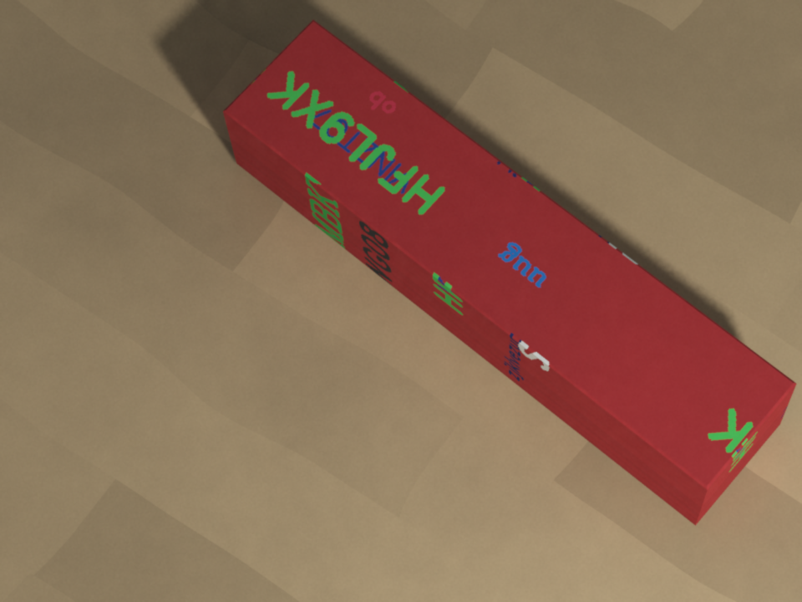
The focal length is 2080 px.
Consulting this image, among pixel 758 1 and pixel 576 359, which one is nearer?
pixel 576 359

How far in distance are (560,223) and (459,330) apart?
0.048 meters

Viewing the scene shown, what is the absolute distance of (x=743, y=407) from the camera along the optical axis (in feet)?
1.933

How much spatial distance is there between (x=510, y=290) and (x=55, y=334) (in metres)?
0.146

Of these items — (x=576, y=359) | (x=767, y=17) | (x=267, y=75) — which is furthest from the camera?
(x=767, y=17)

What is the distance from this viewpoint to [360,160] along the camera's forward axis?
623 millimetres

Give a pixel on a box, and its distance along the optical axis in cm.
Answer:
[508,271], 60.8 cm

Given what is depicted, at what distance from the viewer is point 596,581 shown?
0.611m

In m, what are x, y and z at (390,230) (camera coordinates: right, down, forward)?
(-0.003, -0.021, 0.614)

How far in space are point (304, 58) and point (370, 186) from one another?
4.8cm

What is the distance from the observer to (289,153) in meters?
0.625

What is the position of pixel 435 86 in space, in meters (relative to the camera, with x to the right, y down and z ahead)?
(0.011, -0.070, 0.674)

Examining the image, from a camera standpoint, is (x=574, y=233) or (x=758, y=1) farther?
(x=758, y=1)

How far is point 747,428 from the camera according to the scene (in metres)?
0.587

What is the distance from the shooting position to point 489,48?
0.679 meters

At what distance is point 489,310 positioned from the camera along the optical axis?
1.980ft

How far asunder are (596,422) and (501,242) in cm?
5.9

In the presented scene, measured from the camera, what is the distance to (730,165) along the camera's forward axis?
659 millimetres
